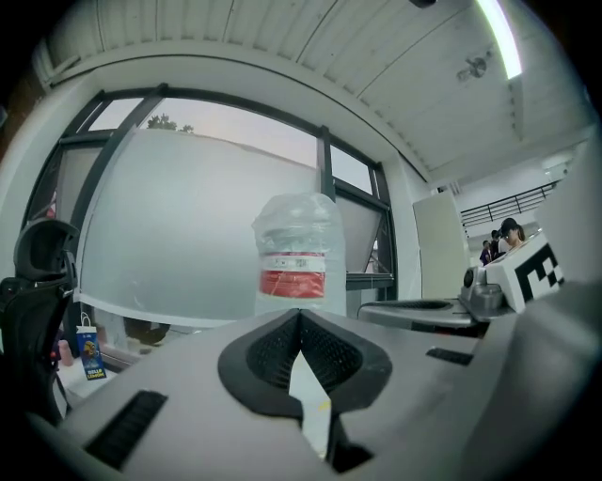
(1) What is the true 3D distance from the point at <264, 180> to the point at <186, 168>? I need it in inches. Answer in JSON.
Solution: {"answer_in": 21.3}
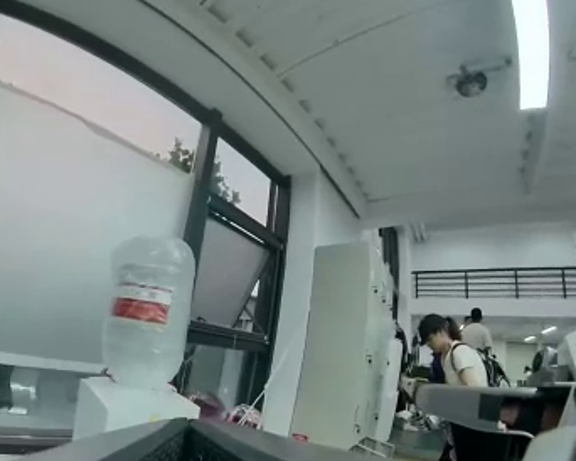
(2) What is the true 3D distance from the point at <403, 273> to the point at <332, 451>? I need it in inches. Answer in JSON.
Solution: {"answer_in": 240.9}
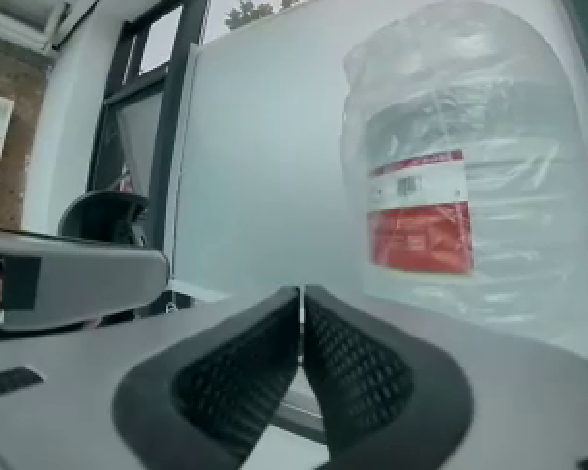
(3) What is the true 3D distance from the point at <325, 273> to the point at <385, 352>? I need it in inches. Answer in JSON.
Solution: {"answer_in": 35.4}
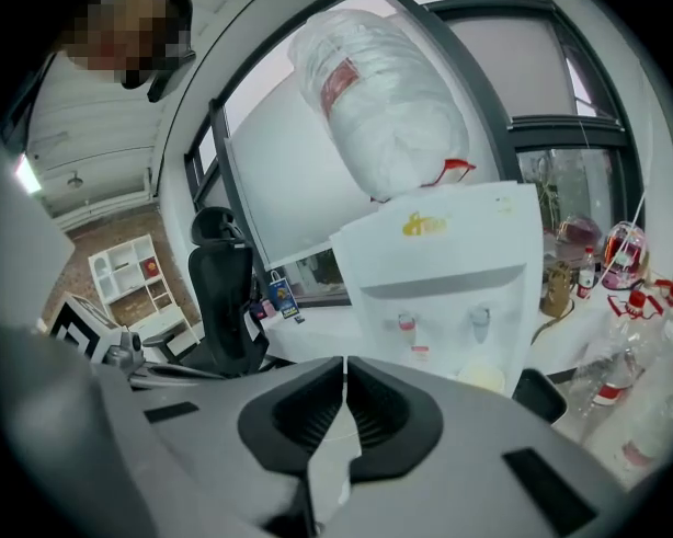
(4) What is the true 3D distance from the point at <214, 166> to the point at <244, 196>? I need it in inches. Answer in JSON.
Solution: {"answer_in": 21.1}
